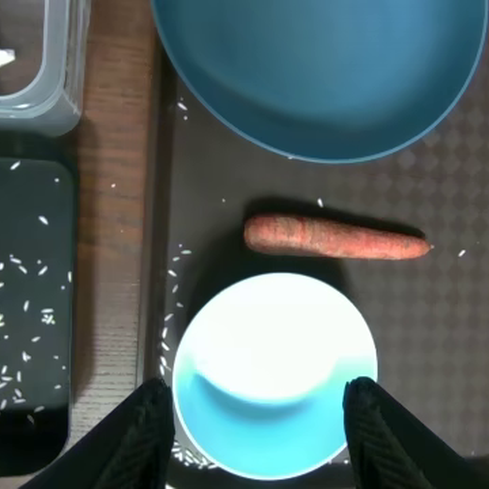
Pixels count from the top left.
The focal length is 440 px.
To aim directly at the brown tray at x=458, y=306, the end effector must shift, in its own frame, down.
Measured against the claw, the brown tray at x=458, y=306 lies right.
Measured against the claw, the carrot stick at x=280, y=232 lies right.
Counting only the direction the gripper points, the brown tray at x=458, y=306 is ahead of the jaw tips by 20cm.
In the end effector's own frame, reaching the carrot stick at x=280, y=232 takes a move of 2cm to the right, 4cm down and 17cm forward.
